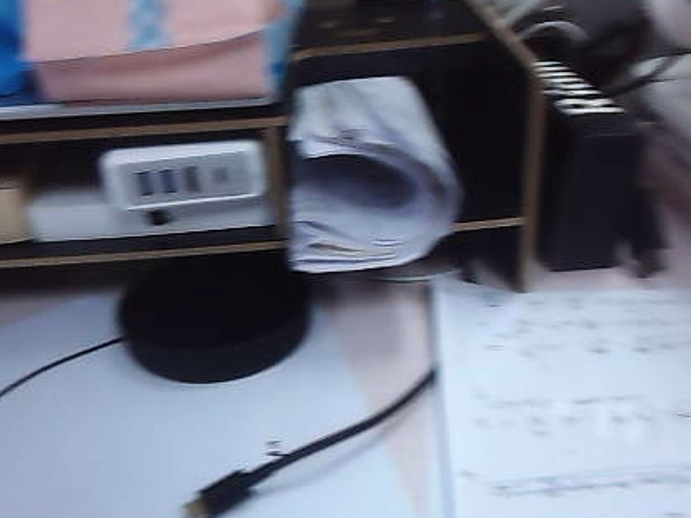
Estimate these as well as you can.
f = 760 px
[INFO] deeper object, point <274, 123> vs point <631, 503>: Point <274, 123>
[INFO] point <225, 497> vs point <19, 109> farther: Point <19, 109>
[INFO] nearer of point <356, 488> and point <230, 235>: Point <356, 488>
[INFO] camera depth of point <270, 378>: 36.2 centimetres
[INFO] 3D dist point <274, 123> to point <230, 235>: 6.9 centimetres
